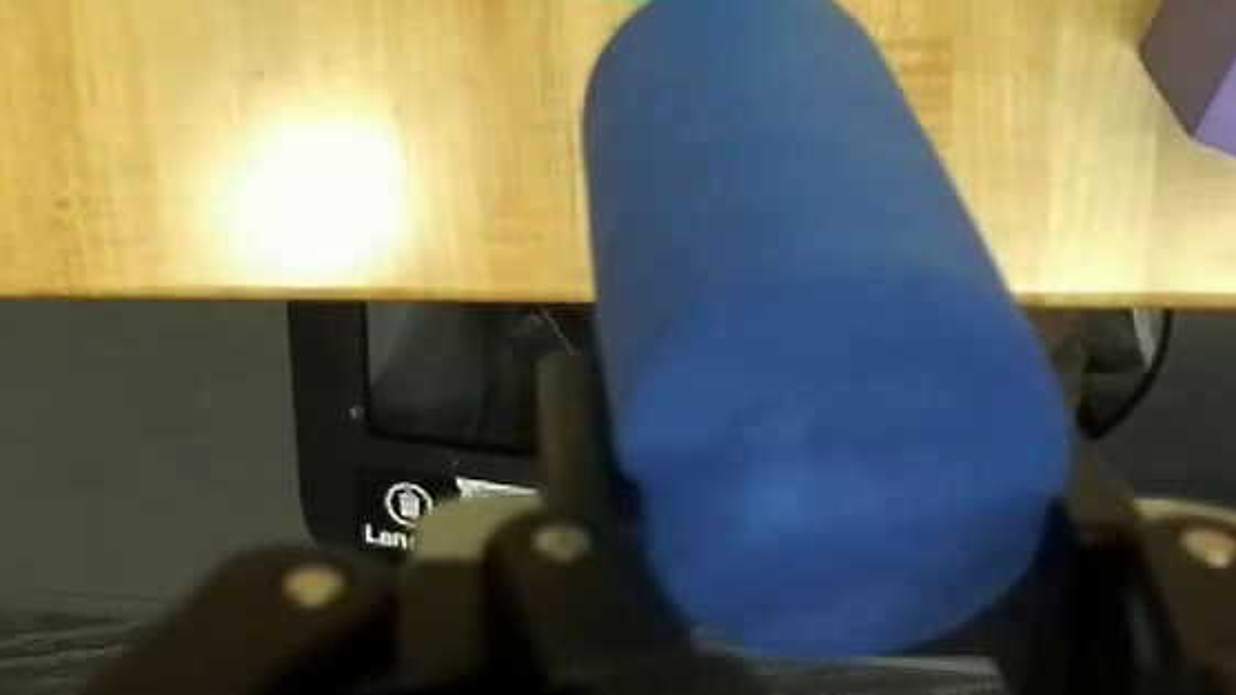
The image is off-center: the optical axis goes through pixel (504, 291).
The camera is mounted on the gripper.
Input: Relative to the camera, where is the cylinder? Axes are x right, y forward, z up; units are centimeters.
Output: (2.6, 13.8, -0.4)
